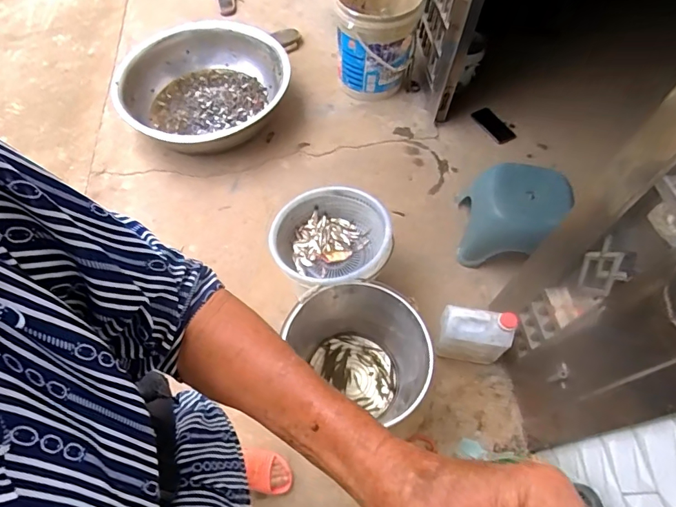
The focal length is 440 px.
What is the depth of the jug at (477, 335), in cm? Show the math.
Edges: (439, 330), (513, 341)
True size ≈ 19.4 cm
Size in pixels = √((513 - 439)² + (341 - 330)²) = 75 px
Depth = focal length · true size / size in pixels = 440 · 19.4 / 75 = 113.8 cm
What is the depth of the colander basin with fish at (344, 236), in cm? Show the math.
Edges: (267, 238), (393, 237)
True size ≈ 33.4 cm
Size in pixels = √((393 - 267)² + (238 - 237)²) = 126 px
Depth = focal length · true size / size in pixels = 440 · 33.4 / 126 = 116.6 cm
